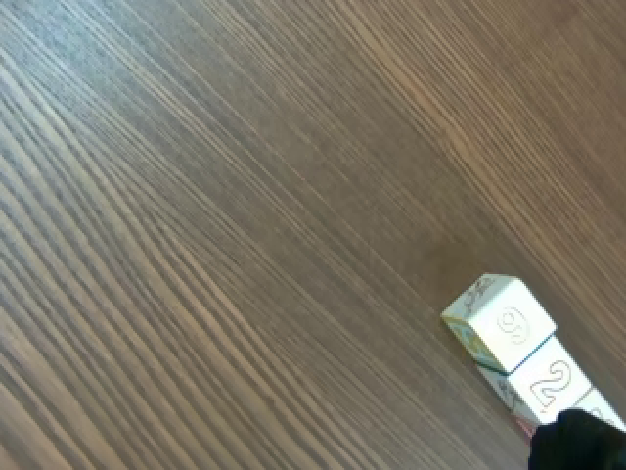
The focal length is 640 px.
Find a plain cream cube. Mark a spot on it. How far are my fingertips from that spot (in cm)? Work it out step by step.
Where the fingertips would meet: at (238, 445), depth ≈ 9.5 cm
Plain cream cube: at (497, 318), depth ≈ 26.9 cm
Forward = object depth - fingertip depth = 26.9 - 9.5 = 17.4 cm
Right of the fingertips ≈ 10.9 cm
Down from the fingertips ≈ 0.8 cm
Total distance = √(forward² + right² + down²) = √(17.4² + 10.9² + 0.8²) = 20.5 cm
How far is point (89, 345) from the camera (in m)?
0.274
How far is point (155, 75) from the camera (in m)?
0.279
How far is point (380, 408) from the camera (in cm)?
29.3
